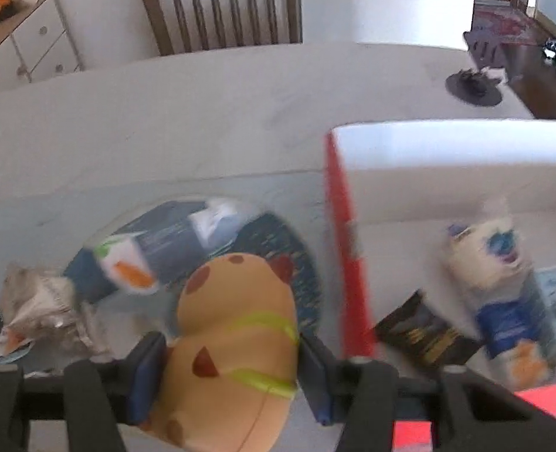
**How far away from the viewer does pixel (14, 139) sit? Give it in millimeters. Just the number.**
564

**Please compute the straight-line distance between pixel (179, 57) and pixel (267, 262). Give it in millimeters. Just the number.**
607

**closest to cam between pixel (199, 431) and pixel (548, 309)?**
pixel (199, 431)

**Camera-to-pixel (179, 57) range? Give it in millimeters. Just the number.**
653

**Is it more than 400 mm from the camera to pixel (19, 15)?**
Yep.

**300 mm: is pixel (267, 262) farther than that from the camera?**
Nope.

